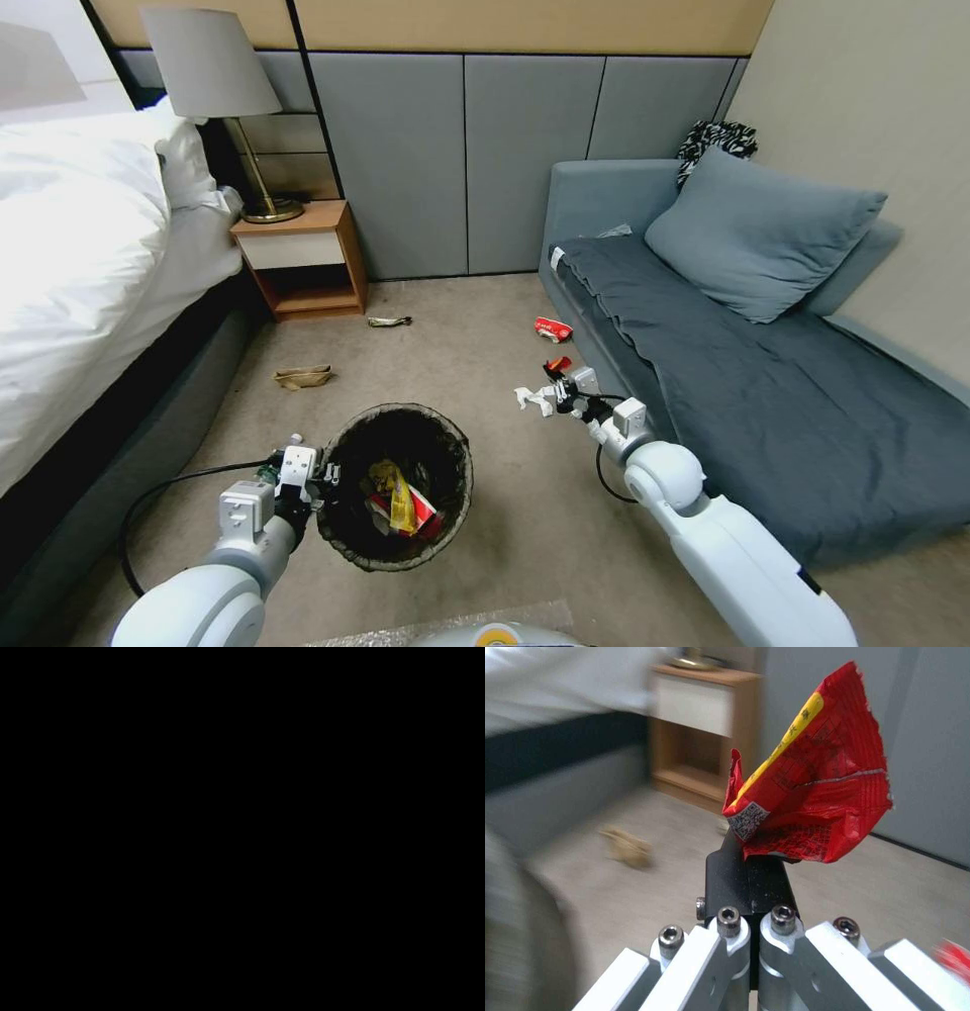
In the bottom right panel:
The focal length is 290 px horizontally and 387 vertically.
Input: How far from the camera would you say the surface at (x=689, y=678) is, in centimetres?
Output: around 115.2cm
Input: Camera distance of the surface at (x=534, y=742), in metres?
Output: around 0.834m
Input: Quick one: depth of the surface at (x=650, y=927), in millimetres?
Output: around 794mm
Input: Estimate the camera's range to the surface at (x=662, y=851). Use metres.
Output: around 1.047m
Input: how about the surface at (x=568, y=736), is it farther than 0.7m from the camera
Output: yep
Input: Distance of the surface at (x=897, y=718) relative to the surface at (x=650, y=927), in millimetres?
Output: around 1077mm
